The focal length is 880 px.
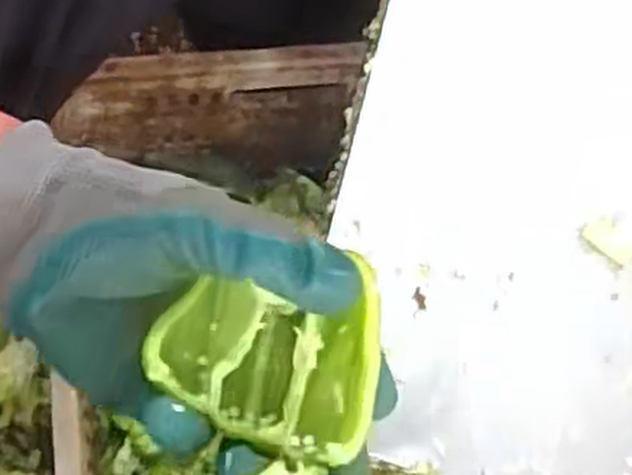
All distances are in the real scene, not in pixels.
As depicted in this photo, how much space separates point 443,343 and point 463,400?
0.027 metres

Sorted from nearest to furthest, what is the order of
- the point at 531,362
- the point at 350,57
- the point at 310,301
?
the point at 310,301 → the point at 531,362 → the point at 350,57

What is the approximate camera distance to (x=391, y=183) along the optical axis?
17.98 inches

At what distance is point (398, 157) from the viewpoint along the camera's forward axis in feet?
1.516

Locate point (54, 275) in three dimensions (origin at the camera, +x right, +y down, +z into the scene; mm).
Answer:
(-99, 14, 326)

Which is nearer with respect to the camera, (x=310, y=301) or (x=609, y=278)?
(x=310, y=301)

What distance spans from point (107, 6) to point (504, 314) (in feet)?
0.820

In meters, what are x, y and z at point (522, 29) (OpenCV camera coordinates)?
(0.114, -0.117, 0.506)

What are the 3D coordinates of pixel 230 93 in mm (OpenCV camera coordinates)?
(-62, -104, 626)

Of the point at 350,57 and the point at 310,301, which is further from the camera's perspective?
the point at 350,57

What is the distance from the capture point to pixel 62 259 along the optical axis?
0.325 m

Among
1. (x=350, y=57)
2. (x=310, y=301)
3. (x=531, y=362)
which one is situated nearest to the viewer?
(x=310, y=301)

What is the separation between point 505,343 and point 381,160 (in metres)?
0.107

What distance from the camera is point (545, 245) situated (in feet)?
1.527

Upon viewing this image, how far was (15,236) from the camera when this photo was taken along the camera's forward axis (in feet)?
1.066

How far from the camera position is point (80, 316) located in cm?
34.3

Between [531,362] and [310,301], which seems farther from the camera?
[531,362]

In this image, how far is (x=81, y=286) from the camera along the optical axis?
330mm

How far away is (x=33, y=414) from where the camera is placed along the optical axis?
70.4 centimetres

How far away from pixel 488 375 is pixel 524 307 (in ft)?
0.128

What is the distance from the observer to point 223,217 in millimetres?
322

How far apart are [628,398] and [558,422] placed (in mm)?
37

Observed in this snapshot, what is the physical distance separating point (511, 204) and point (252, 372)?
18.4 cm
